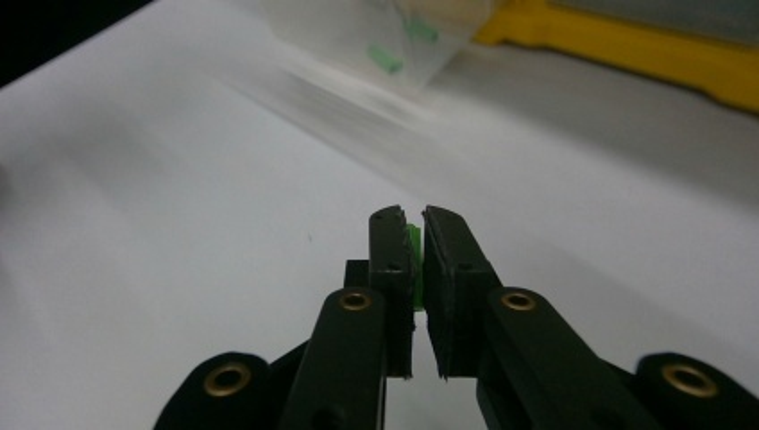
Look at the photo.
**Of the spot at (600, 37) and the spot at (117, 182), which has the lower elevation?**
The spot at (117, 182)

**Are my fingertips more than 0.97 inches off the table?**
Yes

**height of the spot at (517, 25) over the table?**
0.7 inches

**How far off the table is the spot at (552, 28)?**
0.8 inches

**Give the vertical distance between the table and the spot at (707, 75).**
0.6 inches

